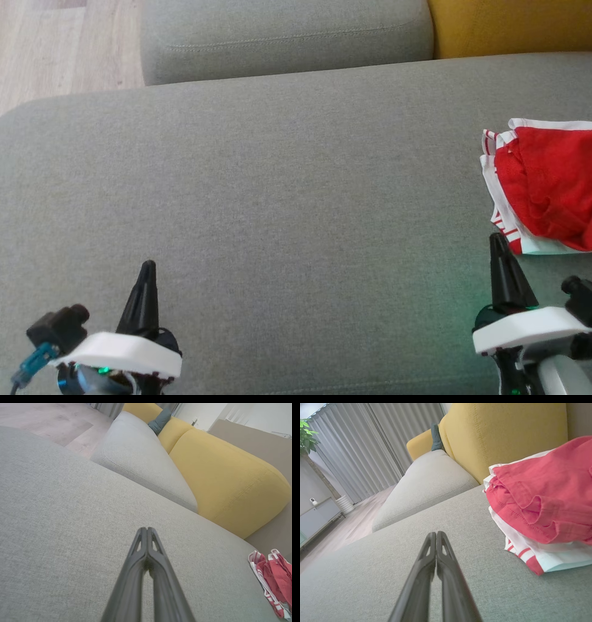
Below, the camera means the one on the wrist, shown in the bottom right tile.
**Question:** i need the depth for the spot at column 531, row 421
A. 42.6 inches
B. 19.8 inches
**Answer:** B. 19.8 inches

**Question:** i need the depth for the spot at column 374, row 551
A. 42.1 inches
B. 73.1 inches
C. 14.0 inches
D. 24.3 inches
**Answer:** C. 14.0 inches

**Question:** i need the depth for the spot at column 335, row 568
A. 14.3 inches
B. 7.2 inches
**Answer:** A. 14.3 inches

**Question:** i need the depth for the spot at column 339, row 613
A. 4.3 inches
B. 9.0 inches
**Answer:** B. 9.0 inches

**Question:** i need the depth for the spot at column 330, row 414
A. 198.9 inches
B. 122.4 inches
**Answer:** B. 122.4 inches

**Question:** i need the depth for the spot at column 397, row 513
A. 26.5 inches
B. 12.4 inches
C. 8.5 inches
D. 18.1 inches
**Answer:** A. 26.5 inches

